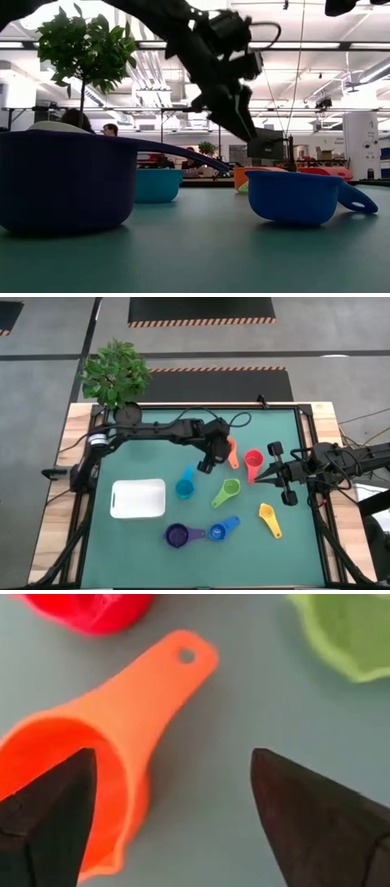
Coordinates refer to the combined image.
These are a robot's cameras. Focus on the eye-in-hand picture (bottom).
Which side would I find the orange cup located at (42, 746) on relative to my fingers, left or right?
left
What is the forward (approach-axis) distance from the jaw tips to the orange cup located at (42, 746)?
~0.056 m
